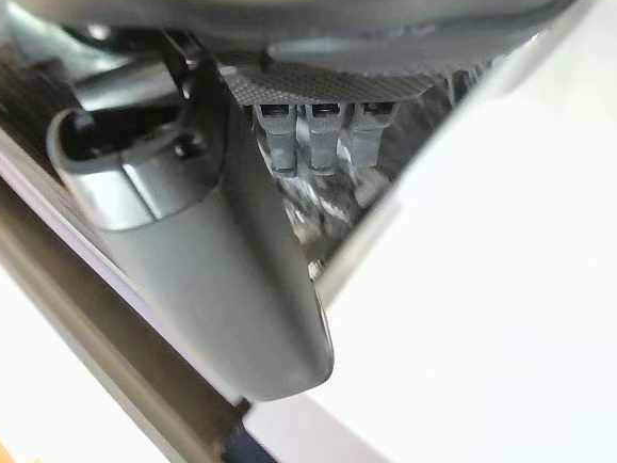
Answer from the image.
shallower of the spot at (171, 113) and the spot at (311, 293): the spot at (171, 113)
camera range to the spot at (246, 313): 0.074 metres
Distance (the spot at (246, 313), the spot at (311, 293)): 0.022 metres
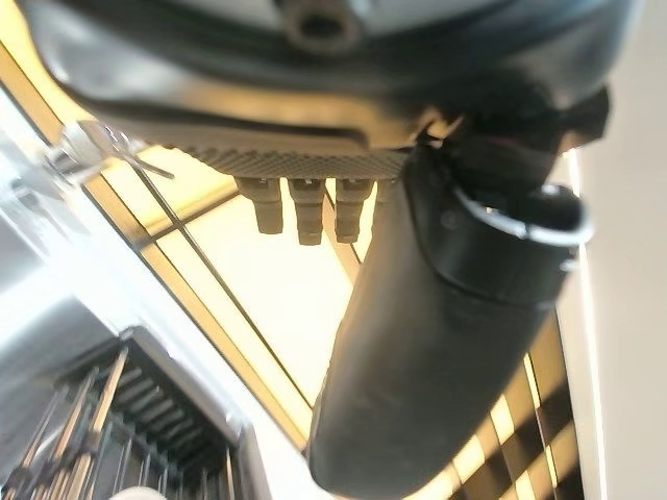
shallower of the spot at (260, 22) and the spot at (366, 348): the spot at (260, 22)
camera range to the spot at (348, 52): 0.043 metres
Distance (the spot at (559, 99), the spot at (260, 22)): 0.045 metres
